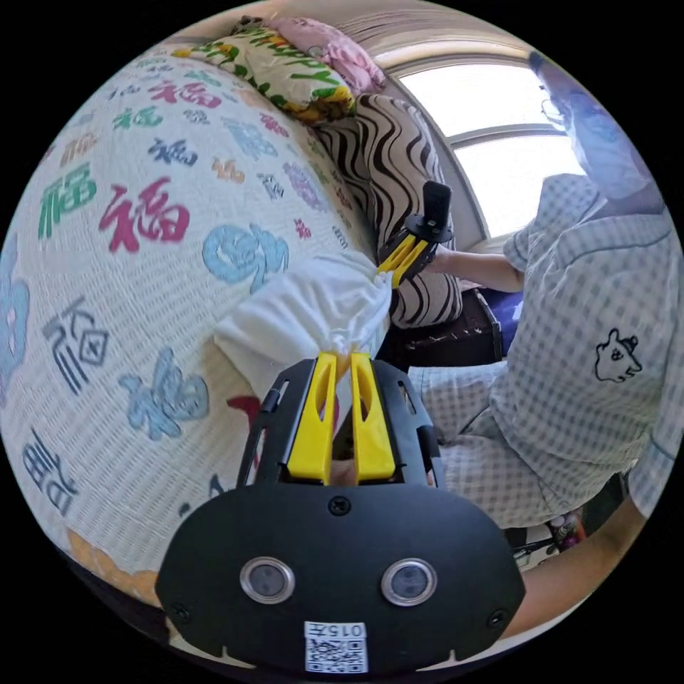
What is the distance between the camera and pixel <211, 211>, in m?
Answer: 0.239 metres
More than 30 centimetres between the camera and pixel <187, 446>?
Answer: no
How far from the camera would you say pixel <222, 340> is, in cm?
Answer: 23.9 centimetres
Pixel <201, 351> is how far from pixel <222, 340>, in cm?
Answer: 3.2 centimetres
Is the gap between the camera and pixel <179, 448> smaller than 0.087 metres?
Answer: no
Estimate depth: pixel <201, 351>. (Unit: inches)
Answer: 8.7 inches
